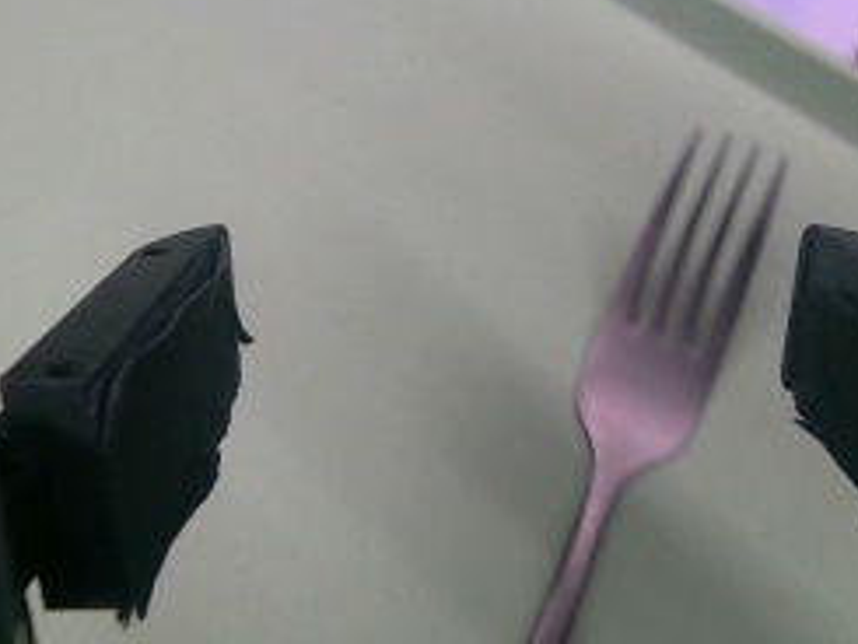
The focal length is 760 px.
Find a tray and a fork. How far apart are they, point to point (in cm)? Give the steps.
Tray: at (92, 29), depth ≈ 20.3 cm
Fork: at (660, 344), depth ≈ 15.3 cm
Difference in the image plane ≈ 15.8 cm
Depth difference = 20.3 - 15.3 = 5.0 cm
Straight-line distance = √(difference in the image plane² + depth difference²) = √(15.8² + 5.0²) = 16.6 cm
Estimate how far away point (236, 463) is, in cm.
15.5
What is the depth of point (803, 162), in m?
0.16
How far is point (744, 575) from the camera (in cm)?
13.6
